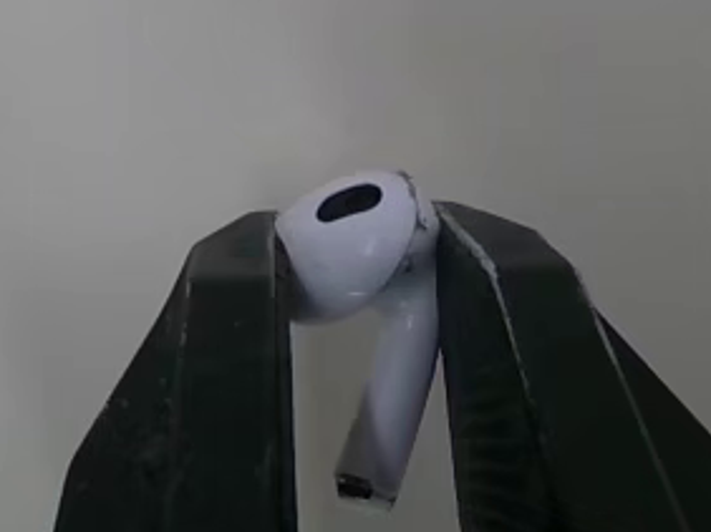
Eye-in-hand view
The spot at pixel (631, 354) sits 7.5 cm from the camera.
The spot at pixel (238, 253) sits 8.0 cm from the camera.
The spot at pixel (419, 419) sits 9.6 cm from the camera.
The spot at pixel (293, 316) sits 9.3 cm from the camera.
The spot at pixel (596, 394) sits 7.0 cm from the camera.
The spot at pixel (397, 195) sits 9.3 cm from the camera.
